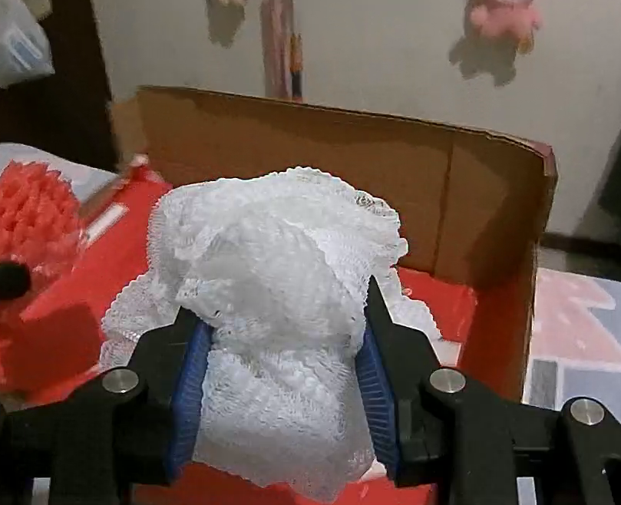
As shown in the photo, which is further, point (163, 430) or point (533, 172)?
point (533, 172)

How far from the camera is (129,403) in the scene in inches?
2.93

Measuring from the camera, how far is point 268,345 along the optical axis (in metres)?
0.100

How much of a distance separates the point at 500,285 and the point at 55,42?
1612mm

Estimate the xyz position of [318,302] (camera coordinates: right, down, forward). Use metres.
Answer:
(0.002, 0.010, 0.098)

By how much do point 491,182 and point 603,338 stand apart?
0.164 m

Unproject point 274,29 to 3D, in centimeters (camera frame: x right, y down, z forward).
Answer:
(-9.9, -63.5, 124.9)

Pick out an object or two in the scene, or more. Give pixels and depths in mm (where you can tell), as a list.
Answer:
- box (497, 292): 365 mm
- red net (6, 226)

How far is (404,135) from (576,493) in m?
0.292

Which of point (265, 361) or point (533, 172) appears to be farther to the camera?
point (533, 172)

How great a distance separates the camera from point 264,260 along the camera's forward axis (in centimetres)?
9.8

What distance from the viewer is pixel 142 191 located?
43.1 cm

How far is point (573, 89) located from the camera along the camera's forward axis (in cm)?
108.8

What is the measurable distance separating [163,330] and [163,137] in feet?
1.179

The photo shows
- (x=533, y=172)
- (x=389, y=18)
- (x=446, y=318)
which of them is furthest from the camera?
(x=389, y=18)

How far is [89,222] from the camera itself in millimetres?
386

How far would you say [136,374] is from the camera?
8.1 centimetres

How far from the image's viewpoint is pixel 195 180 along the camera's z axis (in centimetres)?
43.3
